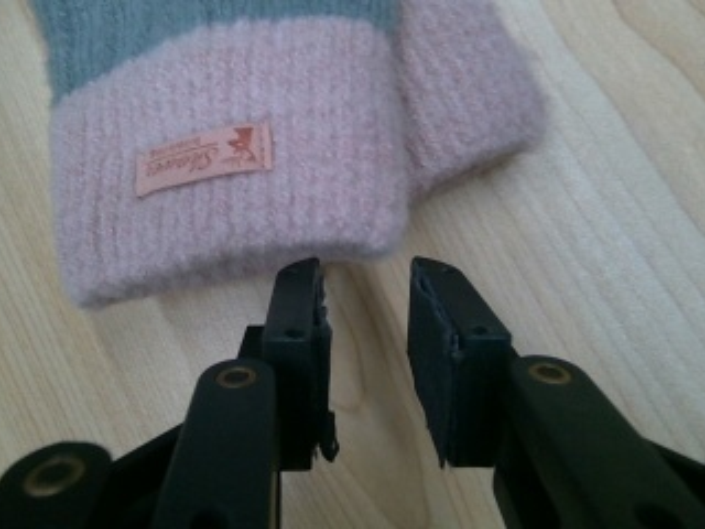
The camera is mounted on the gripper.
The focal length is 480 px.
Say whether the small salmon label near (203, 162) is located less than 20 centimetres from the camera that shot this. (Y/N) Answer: Y
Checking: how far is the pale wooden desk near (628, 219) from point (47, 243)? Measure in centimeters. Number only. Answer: 15.8
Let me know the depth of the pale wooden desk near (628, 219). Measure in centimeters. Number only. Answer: 12.6
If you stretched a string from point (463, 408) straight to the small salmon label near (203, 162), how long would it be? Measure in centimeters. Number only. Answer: 7.0
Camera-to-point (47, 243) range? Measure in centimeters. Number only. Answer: 13.2
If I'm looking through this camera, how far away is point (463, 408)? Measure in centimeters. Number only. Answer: 7.4
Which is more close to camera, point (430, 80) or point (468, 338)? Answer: point (468, 338)
